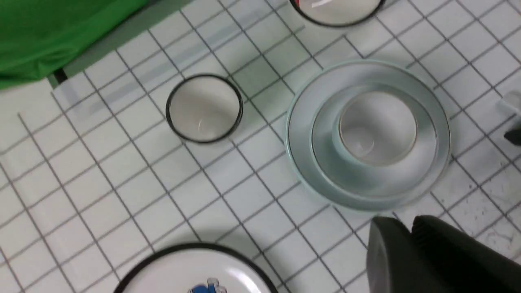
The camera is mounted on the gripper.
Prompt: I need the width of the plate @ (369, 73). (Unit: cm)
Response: 17.7 centimetres wide.

